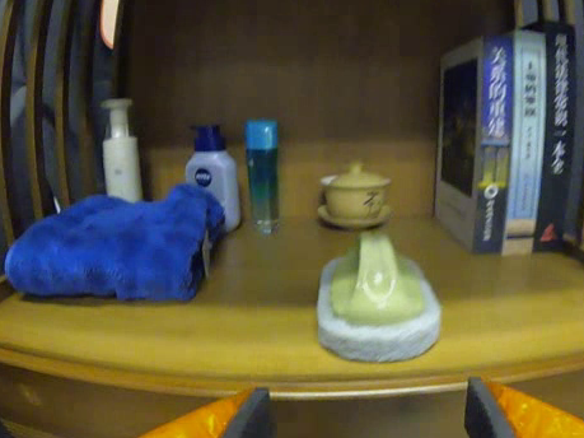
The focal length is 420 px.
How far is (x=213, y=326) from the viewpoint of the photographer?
280 millimetres

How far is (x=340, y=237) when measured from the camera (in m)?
0.474

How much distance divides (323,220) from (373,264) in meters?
0.305

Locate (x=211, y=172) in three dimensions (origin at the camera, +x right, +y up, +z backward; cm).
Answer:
(-9.7, 6.3, -48.8)

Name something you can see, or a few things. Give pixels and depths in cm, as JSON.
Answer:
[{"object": "countertop", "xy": [257, 324], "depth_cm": 28.3}, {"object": "blue towel", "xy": [112, 247], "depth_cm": 30.4}]

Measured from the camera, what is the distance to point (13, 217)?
1.075 ft

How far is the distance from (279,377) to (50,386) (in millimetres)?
166

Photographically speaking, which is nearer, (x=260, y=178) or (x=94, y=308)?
(x=94, y=308)

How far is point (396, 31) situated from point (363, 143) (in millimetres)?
186

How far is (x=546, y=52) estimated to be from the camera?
1.066 ft

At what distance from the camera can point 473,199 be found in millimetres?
387

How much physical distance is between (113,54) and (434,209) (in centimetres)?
51.8

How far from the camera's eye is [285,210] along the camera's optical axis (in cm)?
57.6

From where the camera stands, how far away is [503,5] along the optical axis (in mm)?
469

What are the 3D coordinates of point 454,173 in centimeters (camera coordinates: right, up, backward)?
(18.5, 6.1, -45.0)

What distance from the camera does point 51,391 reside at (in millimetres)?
231

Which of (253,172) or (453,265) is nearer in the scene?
(453,265)

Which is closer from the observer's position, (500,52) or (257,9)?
(500,52)
